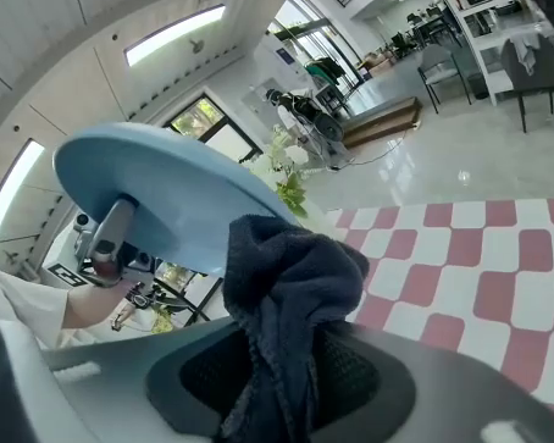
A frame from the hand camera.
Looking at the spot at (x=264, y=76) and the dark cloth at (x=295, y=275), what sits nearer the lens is the dark cloth at (x=295, y=275).
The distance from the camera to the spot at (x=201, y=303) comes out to 2.85m.
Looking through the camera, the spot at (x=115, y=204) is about 0.16m away.
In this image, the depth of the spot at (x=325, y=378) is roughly 0.08m.
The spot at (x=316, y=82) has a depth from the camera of 3.65m.
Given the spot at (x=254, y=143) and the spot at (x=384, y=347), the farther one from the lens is the spot at (x=254, y=143).
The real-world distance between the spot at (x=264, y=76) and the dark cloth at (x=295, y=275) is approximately 4.41m.
